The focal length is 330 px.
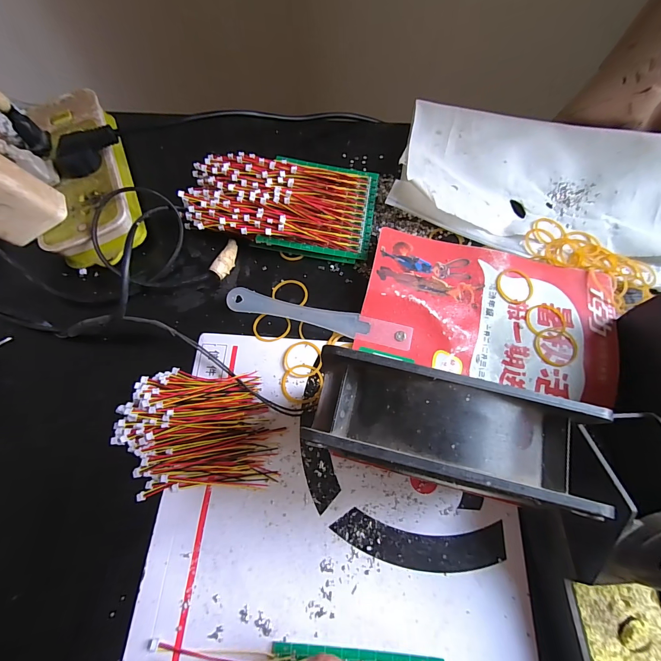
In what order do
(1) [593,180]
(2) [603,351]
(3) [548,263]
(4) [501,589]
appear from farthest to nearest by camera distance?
(1) [593,180]
(3) [548,263]
(2) [603,351]
(4) [501,589]

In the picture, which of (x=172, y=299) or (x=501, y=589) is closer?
(x=501, y=589)

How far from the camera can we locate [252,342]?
0.268m

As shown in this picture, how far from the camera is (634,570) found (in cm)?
16.3

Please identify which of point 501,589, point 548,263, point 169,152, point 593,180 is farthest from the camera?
point 169,152

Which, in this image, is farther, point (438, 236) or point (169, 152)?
point (169, 152)

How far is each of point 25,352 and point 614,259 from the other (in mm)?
523

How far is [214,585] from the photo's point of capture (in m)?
0.207

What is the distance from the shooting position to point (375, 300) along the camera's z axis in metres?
0.267

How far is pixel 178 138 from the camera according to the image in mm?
362

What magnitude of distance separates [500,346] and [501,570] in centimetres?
15.2

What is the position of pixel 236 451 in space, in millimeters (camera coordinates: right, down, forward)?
(-66, 86, 232)

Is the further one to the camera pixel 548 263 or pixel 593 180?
pixel 593 180

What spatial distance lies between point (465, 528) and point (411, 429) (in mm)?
142

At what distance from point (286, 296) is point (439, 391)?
0.183 m

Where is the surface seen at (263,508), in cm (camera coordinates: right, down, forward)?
(-4.5, 12.1, 22.3)

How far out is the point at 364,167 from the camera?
342 mm

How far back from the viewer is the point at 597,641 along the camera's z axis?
18.3cm

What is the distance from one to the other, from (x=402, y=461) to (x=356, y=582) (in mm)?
140

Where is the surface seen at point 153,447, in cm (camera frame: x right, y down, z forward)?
(-12.6, 8.3, 23.4)

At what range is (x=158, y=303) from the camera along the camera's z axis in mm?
289

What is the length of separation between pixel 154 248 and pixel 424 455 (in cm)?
30.7

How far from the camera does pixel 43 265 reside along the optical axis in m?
0.288
